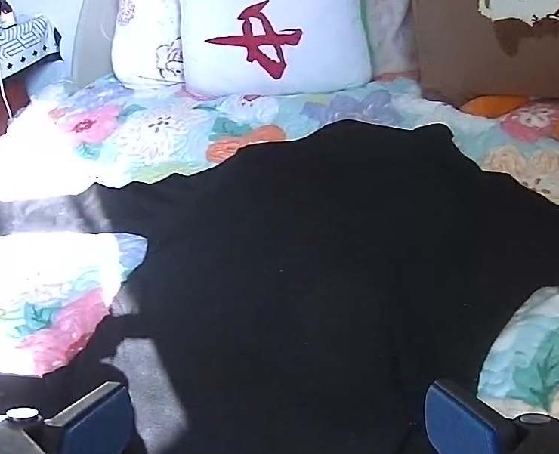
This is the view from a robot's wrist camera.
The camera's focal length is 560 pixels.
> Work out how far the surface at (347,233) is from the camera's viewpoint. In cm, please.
Around 53.3 centimetres.
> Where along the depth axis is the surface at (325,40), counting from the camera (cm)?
Around 82.0 centimetres.
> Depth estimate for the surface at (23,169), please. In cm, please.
Around 85.6 centimetres.
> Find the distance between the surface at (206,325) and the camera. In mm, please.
Around 455 millimetres.
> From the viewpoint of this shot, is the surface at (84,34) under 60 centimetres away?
No.
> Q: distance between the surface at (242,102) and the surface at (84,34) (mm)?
Around 735 millimetres.
